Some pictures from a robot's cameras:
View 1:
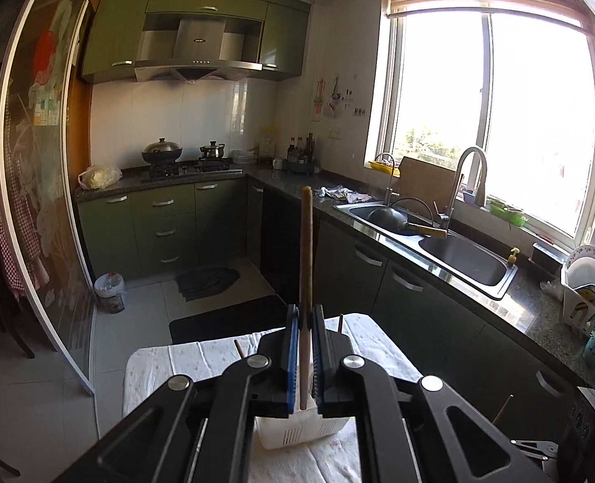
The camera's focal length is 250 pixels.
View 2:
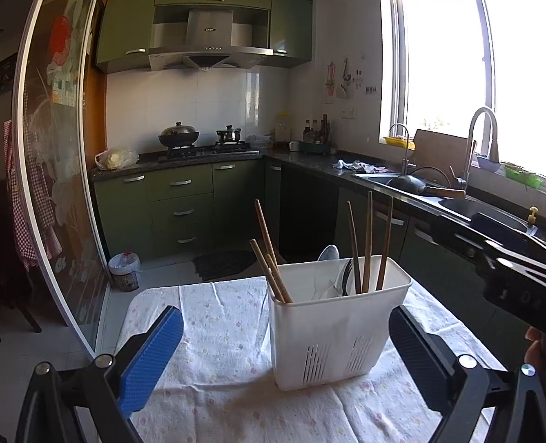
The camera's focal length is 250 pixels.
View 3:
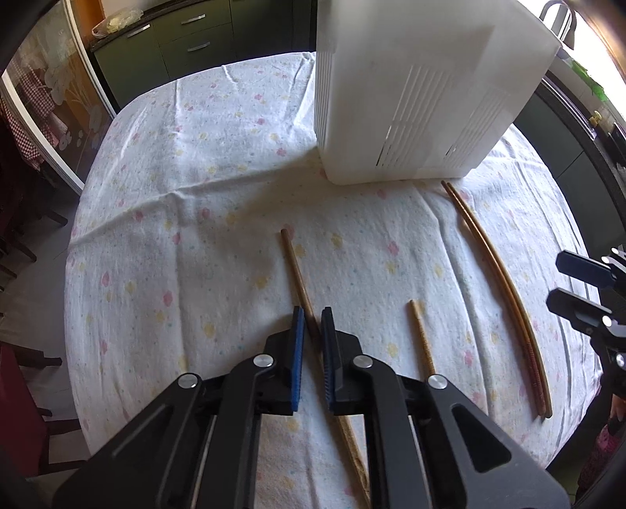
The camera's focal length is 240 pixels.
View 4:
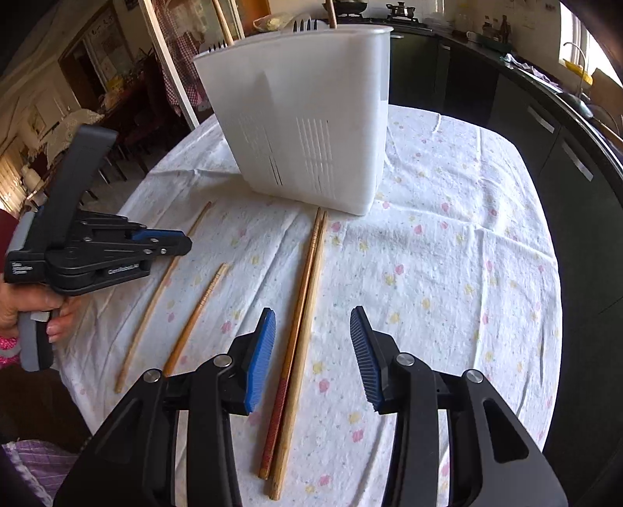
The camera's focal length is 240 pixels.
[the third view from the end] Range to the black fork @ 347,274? Roughly 253 millimetres.
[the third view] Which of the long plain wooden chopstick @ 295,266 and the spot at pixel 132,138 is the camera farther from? I think the spot at pixel 132,138.
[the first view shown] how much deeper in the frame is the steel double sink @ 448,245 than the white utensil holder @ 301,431 Around 720 millimetres deeper.
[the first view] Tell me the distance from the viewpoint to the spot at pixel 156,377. Approximately 377 millimetres.
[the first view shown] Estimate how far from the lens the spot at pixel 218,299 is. It's roughly 1665 millimetres from the lens.
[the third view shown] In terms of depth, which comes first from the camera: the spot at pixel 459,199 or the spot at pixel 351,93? Going with the spot at pixel 351,93.
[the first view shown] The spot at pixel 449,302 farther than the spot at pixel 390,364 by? by 160 millimetres
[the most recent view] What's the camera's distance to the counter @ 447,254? The camera is 180 millimetres from the counter @ 447,254.
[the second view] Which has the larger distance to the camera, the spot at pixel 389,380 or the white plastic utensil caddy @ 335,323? the spot at pixel 389,380
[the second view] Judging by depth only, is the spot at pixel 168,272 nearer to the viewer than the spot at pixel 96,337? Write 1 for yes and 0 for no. 0
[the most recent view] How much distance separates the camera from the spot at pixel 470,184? About 217 millimetres from the camera.
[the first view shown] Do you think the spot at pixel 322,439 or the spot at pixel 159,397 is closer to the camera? The spot at pixel 159,397 is the nearer one.
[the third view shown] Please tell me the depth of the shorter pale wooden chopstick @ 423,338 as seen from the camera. Approximately 124 millimetres.
